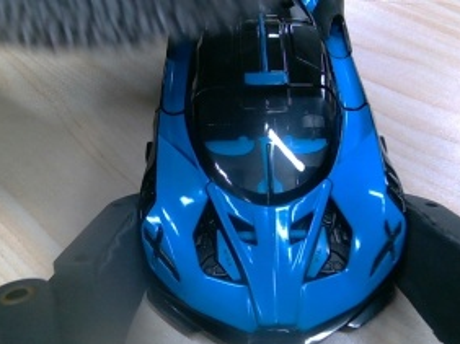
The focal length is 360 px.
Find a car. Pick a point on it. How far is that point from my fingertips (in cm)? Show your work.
Where the fingertips would meet: at (265, 216), depth ~ 11.2 cm
Car: at (273, 224), depth ~ 7.4 cm
Ahead = object depth - fingertip depth = 7.4 - 11.2 = -3.8 cm
Right of the fingertips ~ -0.1 cm
Down from the fingertips ~ -0.1 cm
Distance = sqrt(ahead**2 + right**2 + down**2) = sqrt((-3.8)**2 + (-0.1)**2 + (-0.1)**2) = 3.8 cm
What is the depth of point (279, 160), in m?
0.080
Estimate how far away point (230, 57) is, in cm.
8.7
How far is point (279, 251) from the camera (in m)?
0.072
